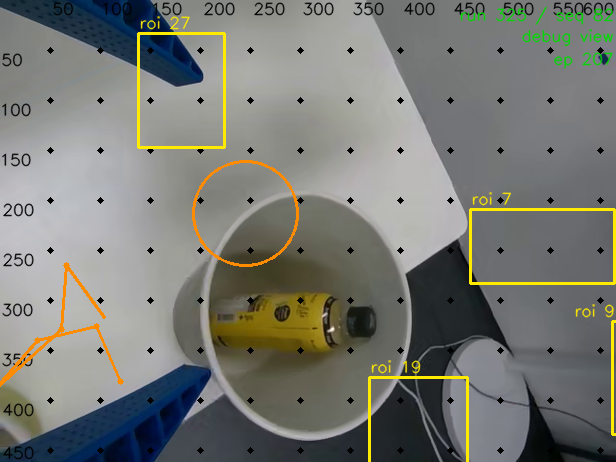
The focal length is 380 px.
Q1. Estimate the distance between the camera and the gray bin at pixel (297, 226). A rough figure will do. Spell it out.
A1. Forty-one centimetres

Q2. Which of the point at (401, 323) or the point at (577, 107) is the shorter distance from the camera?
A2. The point at (401, 323)

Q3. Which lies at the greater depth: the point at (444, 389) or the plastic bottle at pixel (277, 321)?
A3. The point at (444, 389)

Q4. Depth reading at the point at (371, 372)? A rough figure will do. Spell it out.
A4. Thirty-six centimetres

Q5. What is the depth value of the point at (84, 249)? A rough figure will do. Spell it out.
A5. Forty-four centimetres

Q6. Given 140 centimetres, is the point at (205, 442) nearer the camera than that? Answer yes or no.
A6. Yes

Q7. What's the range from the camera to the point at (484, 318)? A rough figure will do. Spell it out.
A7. One hundred ninety centimetres

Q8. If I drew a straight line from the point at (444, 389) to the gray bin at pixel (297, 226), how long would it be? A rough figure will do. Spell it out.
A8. One hundred fifty-five centimetres

